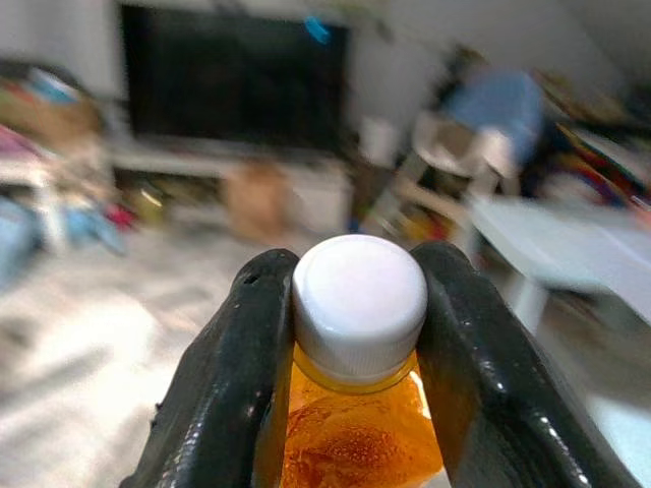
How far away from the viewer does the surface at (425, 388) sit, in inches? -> I'd estimate 3.2 inches.
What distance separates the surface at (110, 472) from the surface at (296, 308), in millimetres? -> They're about 1096 millimetres apart.
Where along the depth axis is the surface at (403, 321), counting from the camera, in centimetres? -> The surface at (403, 321) sits about 7.4 centimetres away.
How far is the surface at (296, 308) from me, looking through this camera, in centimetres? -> Looks like 7.7 centimetres.
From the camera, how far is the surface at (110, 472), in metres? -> 0.922 metres, roughly.
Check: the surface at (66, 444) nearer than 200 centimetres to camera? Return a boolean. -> true
